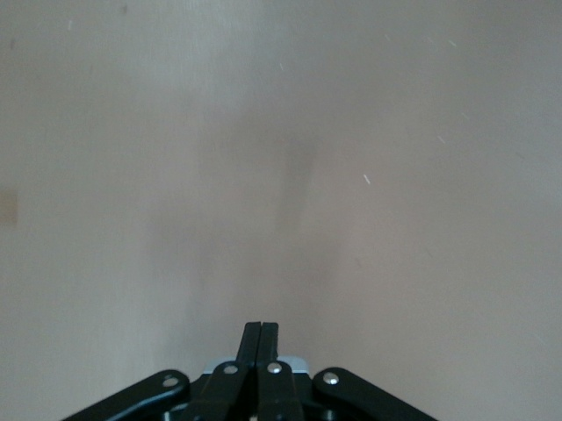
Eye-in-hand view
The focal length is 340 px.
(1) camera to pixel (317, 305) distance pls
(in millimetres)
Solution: I'd say 251 millimetres.
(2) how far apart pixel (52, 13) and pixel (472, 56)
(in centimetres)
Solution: Around 26.6 centimetres, point to point.
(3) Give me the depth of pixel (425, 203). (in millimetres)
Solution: Estimated at 251 millimetres.
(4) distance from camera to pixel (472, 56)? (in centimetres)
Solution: That's 23.6 centimetres.
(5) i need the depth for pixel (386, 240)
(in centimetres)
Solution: That's 25.1 centimetres.
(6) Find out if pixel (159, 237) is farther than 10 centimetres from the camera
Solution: yes
